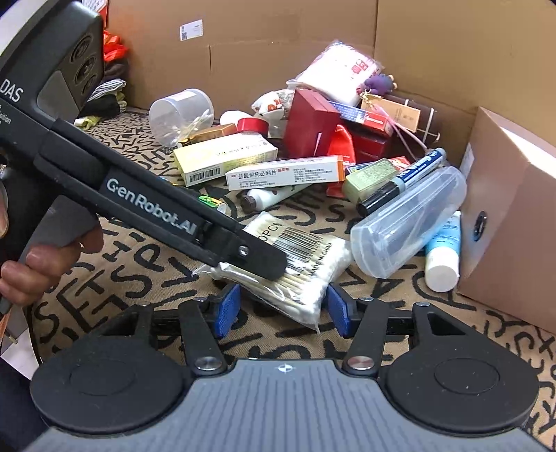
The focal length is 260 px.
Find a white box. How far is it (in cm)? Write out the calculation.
Position in the image: (313, 170)
Edges: (226, 178), (343, 168)
Apparent size = √((343 − 226)² + (178 − 168)²) = 117 px
Physical size ≈ 11.5 cm
Distance = focal length × physical size ÷ apparent size = 260 × 11.5 ÷ 117 = 25.6 cm
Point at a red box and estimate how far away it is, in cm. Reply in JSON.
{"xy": [313, 120], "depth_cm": 26.8}
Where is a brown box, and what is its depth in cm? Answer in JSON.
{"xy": [506, 269], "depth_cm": 13.9}
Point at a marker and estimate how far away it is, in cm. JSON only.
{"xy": [392, 188], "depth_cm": 21.1}
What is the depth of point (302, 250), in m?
0.162
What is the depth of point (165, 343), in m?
0.126
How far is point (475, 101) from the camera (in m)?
0.274
